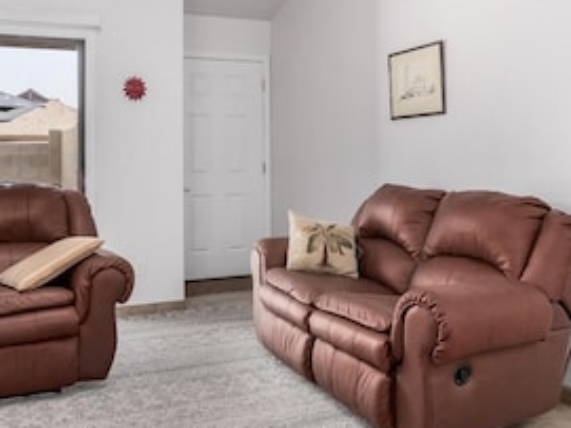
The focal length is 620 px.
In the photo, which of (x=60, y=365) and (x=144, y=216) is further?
(x=144, y=216)

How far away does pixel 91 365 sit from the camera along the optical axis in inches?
123

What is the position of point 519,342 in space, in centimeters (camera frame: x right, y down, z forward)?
(91, 49, 255)

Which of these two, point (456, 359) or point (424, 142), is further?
point (424, 142)

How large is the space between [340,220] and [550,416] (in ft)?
7.45

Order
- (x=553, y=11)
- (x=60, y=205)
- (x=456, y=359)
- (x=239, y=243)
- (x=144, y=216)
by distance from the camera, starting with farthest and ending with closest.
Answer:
(x=239, y=243) > (x=144, y=216) > (x=60, y=205) > (x=553, y=11) > (x=456, y=359)

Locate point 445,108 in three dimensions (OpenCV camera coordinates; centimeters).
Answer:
(97, -65, 381)

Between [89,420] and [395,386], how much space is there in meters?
1.34

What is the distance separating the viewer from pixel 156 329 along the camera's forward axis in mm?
4227

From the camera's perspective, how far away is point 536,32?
3108mm

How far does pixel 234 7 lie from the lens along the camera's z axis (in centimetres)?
547

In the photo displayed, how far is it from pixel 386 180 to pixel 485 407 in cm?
212

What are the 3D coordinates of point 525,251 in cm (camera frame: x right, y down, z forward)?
(104, 15, 281)

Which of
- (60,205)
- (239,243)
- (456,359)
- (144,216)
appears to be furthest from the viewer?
(239,243)

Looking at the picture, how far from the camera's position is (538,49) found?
10.2 ft

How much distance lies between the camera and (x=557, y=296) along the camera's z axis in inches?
106

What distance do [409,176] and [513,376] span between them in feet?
6.04

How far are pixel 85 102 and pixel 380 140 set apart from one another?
2.16 meters

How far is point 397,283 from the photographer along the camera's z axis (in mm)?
3327

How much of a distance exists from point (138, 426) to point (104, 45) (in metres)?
2.78

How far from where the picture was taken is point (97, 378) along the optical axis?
10.3 ft

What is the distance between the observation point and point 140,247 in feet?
15.3

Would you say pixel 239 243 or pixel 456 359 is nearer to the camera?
pixel 456 359
